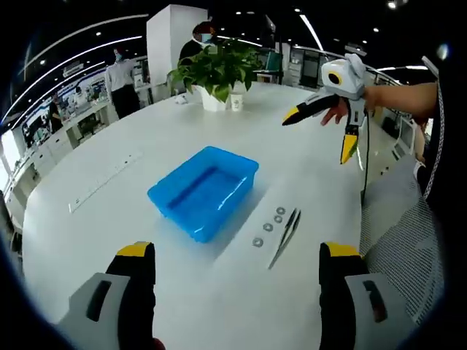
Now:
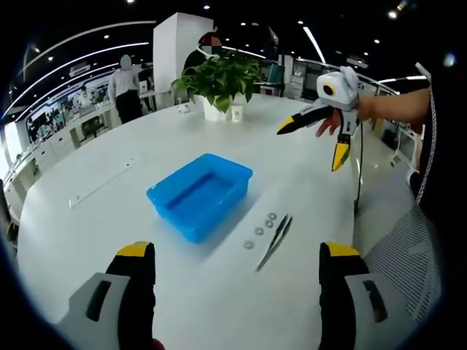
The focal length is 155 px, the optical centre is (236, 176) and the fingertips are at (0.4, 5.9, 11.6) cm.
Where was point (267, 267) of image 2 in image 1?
[278, 265]
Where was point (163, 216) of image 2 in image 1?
[166, 215]
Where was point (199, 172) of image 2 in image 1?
[202, 166]
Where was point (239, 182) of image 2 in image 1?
[245, 176]
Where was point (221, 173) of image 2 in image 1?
[225, 166]
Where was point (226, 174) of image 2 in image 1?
[230, 168]
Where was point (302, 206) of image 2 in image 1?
[310, 199]
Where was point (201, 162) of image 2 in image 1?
[203, 155]
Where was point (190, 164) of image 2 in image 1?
[192, 158]
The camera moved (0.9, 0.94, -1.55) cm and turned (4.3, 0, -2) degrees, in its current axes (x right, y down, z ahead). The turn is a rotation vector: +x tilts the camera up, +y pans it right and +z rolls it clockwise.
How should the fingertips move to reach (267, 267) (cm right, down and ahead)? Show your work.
Match in image 1: (278, 265)
Lens distortion: noticeable, but triangulation still works here
Without the rotation = (278, 265) rotated by (-4.3, 0, 2) degrees = (277, 283)
Disparity in y = 283 - 267 = 16 px
Pixels from centre = 283 - 176 = 107 px
Depth = (focal length * move down - pixels from centre * move ahead) / disparity = (155 * 0.94 - 107 * (-1.55)) / 16 = (145.7 - (-165.85)) / 16 = 311.55 / 16 = 19.5 cm
Right of the camera ~ 4.6 cm
Down from the camera ~ 13.4 cm
Offset = (right, down, depth) - fingertips = (4.6, 13.4, 19.5) - (0.4, 5.9, 11.6) = (4.2, 7.5, 7.9) cm
Would the fingertips close on that exact spot? no
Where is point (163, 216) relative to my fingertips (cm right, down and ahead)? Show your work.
Match in image 1: (166, 215)
Lens distortion: small
Without the rotation = (166, 215) rotated by (-4.3, 0, 2) degrees = (163, 225)
Disparity in y = 225 - 216 = 9 px, too small to triangulate
Depth ~ 24.3 cm
Right of the camera ~ -12.9 cm
Down from the camera ~ 7.0 cm
Offset = (right, down, depth) - fingertips = (-12.9, 7.0, 24.3) - (0.4, 5.9, 11.6) = (-13.3, 1.1, 12.7) cm
Would the fingertips close on that exact spot? no
